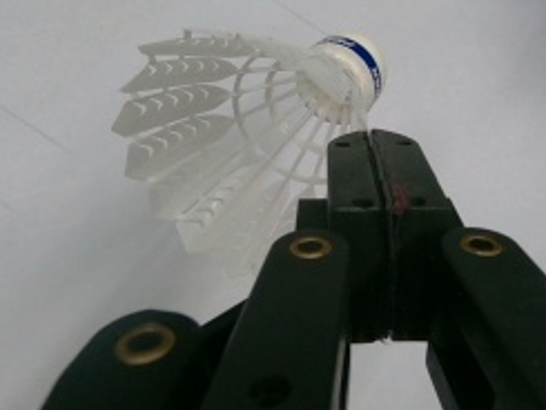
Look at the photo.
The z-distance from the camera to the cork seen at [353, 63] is 14.5 cm.
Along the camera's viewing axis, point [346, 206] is 9.0 cm out.
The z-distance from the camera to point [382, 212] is 8.8 cm.
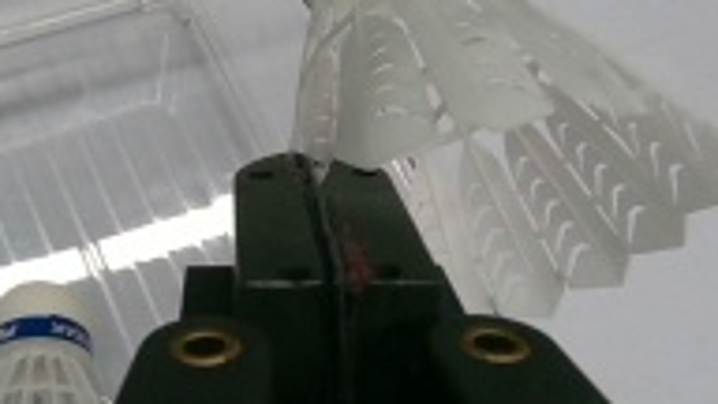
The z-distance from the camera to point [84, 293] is 21.6 cm.
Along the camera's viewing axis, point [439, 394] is 7.8 cm out.
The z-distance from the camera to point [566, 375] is 7.7 cm.
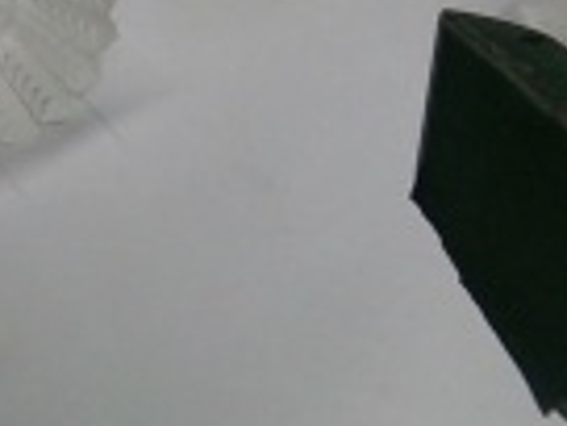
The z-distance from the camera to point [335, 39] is 27.2 cm.
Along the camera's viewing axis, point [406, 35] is 28.1 cm out.
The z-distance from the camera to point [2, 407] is 18.8 cm.
